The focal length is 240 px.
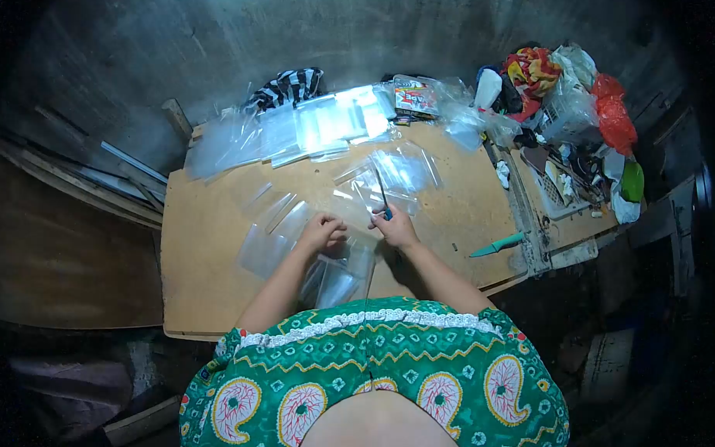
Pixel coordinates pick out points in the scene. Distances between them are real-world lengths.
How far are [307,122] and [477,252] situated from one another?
57.8 centimetres

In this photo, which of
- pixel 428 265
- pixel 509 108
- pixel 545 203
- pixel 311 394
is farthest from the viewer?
pixel 509 108

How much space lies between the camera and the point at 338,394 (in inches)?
7.02

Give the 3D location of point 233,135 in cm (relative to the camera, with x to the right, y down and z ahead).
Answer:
(-38.4, -27.4, 63.5)

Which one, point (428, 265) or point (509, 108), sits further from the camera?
point (509, 108)

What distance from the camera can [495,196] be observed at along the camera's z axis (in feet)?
1.96

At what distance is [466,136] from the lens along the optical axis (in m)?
0.65

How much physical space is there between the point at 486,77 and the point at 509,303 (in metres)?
1.29

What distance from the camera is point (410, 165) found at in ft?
2.00

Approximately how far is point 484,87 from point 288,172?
662 millimetres

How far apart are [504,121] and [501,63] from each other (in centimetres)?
26.0

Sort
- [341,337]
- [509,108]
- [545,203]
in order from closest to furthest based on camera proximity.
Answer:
[341,337]
[545,203]
[509,108]

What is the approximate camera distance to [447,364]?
0.20 m

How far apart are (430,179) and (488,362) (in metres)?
0.49

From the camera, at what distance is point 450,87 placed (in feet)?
2.27

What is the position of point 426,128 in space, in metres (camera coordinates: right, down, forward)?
(0.211, -0.285, 0.660)

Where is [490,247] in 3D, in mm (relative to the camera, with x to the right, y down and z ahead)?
(339, 61, 537)

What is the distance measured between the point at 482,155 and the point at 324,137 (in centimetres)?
47.2

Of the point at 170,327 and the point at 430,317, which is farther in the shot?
the point at 170,327

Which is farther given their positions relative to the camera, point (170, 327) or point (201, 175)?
point (201, 175)

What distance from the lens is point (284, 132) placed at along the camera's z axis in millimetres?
636

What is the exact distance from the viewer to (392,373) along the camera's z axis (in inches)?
7.72

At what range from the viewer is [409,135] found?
0.65 metres
